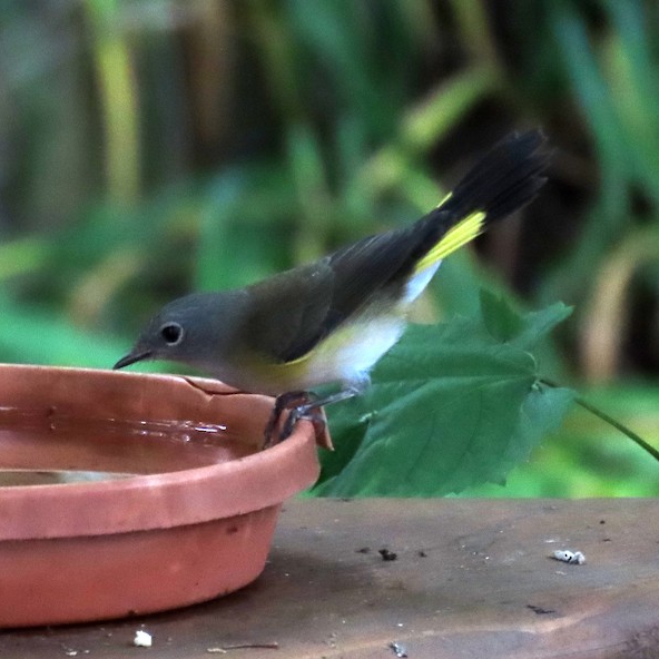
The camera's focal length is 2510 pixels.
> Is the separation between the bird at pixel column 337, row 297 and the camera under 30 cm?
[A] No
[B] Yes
A
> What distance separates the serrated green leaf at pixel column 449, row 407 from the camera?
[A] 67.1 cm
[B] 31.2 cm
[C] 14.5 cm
A
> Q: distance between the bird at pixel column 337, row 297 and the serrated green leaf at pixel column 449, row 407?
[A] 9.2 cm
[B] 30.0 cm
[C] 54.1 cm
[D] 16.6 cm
A
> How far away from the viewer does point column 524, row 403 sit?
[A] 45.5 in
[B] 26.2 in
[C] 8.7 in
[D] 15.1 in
B
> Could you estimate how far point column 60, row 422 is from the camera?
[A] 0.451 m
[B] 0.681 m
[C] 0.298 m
B
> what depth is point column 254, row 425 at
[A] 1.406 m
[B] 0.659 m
B
